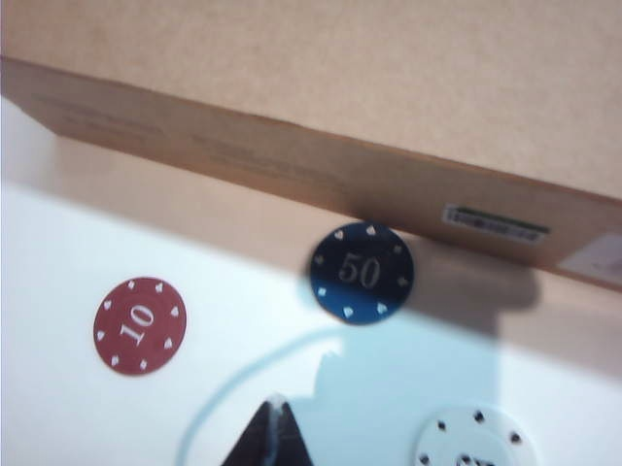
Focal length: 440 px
Q1. Give me the depth of the rectangular box seen at <321, 108>.
Options: 2.8 inches | 4.4 inches | 10.6 inches | 6.8 inches
A1. 4.4 inches

Q2. Tell me the distance between the camera and point <183, 388>.
Options: 13.9 inches | 29.4 inches | 6.6 inches
A2. 6.6 inches

Q3. Check whether the distance from the camera to point <558, 36> exceeds 2 inches.
Options: Yes | No
A3. Yes

Q4. Guess how far point <523, 365> is from the lens.
Options: 3.4 inches | 5.9 inches
A4. 5.9 inches

Q5. Could you estimate how far point <307, 326> is from the camera?
Options: 16.2 inches | 10.3 inches | 25.5 inches | 6.5 inches
A5. 6.5 inches

